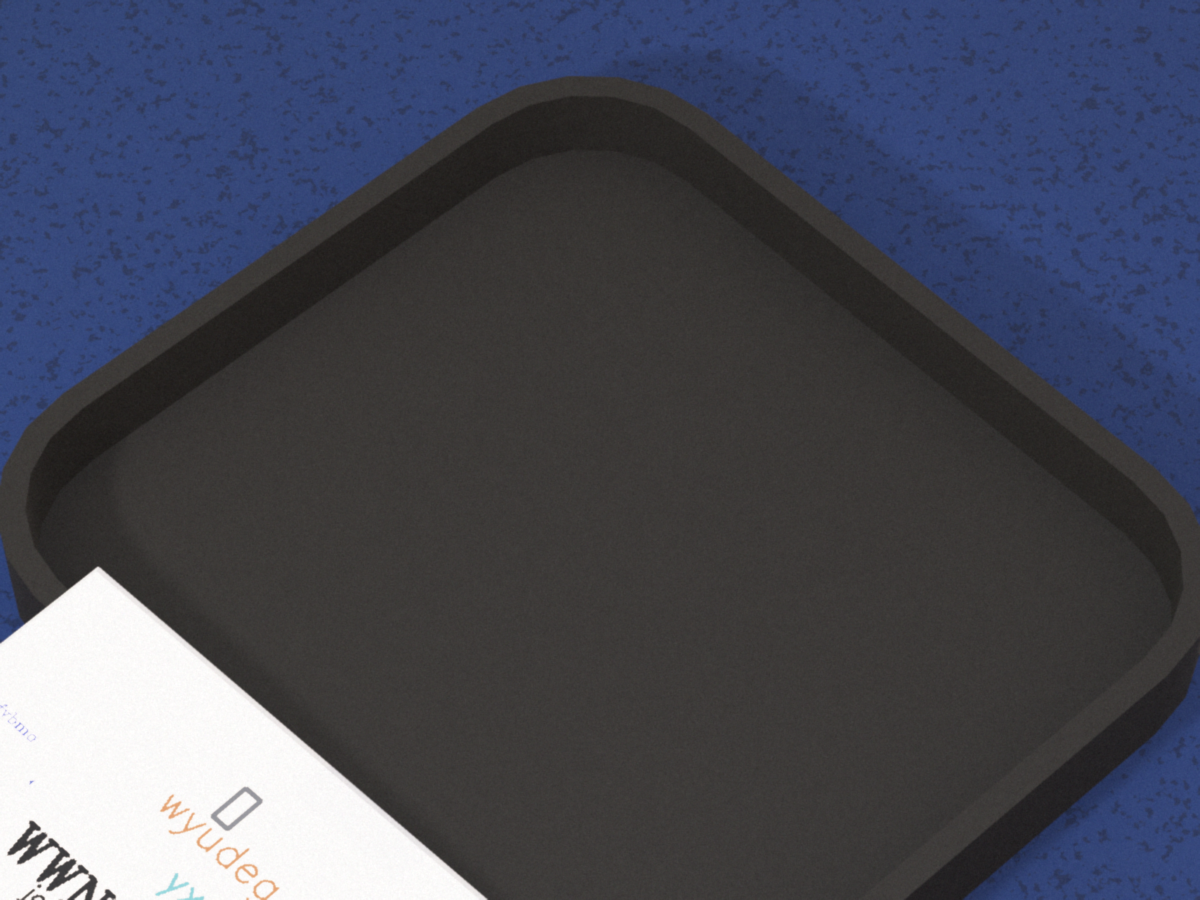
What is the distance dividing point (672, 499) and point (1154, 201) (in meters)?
0.12

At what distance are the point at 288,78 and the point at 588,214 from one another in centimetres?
7.1

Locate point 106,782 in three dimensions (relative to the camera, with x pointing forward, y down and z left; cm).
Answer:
(33.9, 2.9, 4.3)

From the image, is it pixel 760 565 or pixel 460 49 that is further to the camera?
pixel 460 49

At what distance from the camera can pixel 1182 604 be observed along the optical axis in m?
0.67

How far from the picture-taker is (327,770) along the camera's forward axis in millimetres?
340

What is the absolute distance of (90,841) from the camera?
33.6 cm

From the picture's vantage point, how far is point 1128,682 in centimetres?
66.1

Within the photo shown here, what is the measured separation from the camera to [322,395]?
2.358 feet

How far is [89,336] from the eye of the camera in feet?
2.40

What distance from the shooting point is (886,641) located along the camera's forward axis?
2.249ft

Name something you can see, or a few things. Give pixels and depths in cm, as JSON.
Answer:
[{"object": "tray", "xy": [630, 523], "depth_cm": 70.1}]

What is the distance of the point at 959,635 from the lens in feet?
2.25

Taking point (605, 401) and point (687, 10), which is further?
point (687, 10)

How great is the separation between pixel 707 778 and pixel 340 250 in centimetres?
12.9

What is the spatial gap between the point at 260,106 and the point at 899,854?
0.21 metres

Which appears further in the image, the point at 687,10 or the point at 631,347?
the point at 687,10

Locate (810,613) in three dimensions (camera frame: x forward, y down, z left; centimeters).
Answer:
(68.9, 2.9, -3.8)
